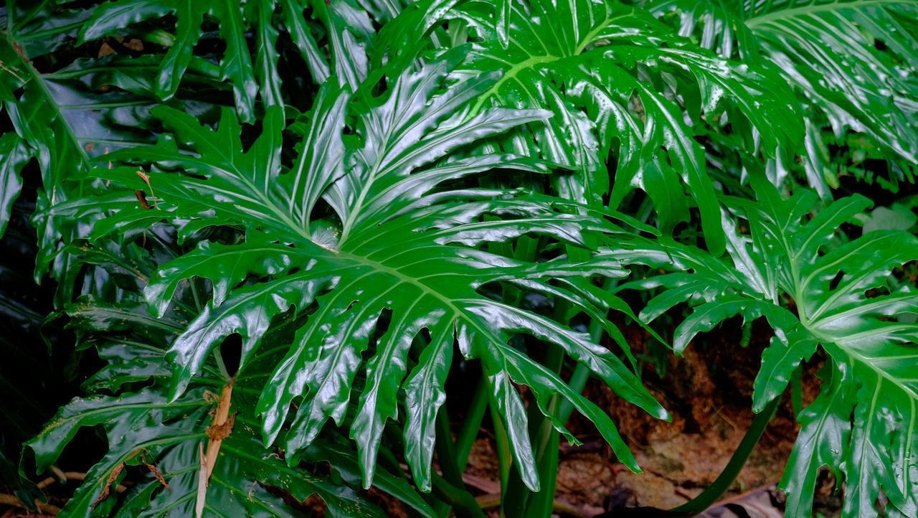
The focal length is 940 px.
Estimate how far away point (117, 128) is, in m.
1.423
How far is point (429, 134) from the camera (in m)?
1.263
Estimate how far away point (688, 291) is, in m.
1.218
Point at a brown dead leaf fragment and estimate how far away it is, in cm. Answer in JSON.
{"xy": [219, 427], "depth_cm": 119.9}
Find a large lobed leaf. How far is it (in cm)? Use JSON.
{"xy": [370, 260], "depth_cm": 113.7}
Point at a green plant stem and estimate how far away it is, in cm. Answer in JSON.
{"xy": [471, 423], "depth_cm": 162.8}
